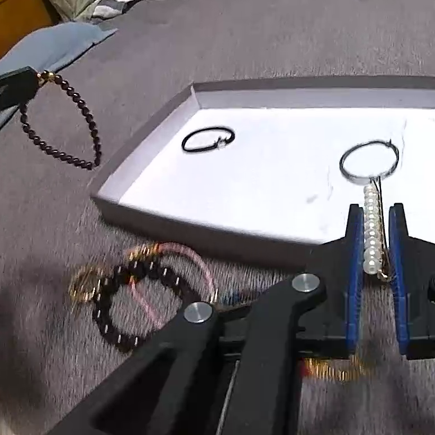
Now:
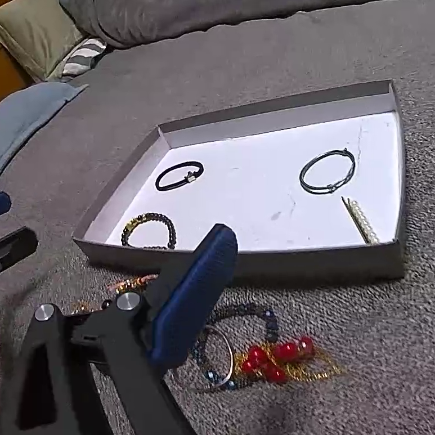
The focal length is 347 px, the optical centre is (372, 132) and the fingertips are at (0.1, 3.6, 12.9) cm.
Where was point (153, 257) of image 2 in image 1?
[172, 224]
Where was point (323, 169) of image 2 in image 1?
[365, 157]
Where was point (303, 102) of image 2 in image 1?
[347, 84]
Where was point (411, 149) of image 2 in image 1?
out of view
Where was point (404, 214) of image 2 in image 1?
out of view
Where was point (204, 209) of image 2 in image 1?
[233, 180]
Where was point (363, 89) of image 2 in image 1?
[413, 82]
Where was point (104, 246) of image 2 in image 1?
[122, 206]
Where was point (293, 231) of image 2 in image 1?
[329, 218]
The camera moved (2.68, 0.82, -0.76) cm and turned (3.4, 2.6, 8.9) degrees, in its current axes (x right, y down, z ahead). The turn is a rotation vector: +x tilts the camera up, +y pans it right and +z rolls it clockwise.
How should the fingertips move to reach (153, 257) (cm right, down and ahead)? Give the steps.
Same point in image 1: (172, 224)
Lens distortion: too large to triangulate
Depth by eye ≈ 19.7 cm
Right of the camera ≈ -15.4 cm
Down from the camera ≈ 8.8 cm
From the fingertips = (right, down, depth) − fingertips = (-15.4, 8.8, 19.7) − (0.1, 3.6, 12.9) = (-15.5, 5.2, 6.8) cm
Between the fingers? no
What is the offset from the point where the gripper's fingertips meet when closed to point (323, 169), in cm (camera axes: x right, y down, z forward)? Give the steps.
Same point in image 1: (365, 157)
Lens distortion: small
Corrected for the turn = (365, 157) rotated by (-3.4, -2.6, -8.9) degrees = (355, 180)
Shift in x = 355 − 323 = 32 px
Pixels from centre = 355 − 372 = -17 px
Depth = (focal length × move right − pixels from centre × move ahead) / shift = (347 × 2.68 − (-17) × (-0.76)) / 32 = (929.96 − 12.92) / 32 = 917.04 / 32 = 28.7 cm
Right of the camera = (x − centre x) × depth / focal length = (323 − 372) × 28.7 / 347 = -4.1 cm
Down from the camera = (y − centre y) × depth / focal length = (169 − 132) × 28.7 / 347 = 3.1 cm
From the fingertips = (right, down, depth) − fingertips = (-4.1, 3.1, 28.7) − (0.1, 3.6, 12.9) = (-4.2, -0.5, 15.8) cm
Between the fingers? no
